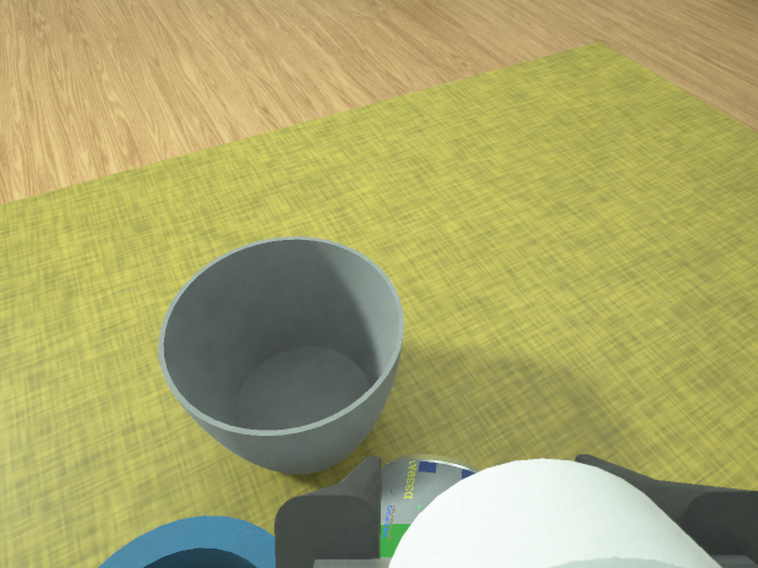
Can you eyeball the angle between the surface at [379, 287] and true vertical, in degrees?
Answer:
3
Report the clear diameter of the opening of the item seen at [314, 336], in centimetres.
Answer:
10.2
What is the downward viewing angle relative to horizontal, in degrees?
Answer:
50
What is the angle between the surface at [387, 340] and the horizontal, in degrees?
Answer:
82
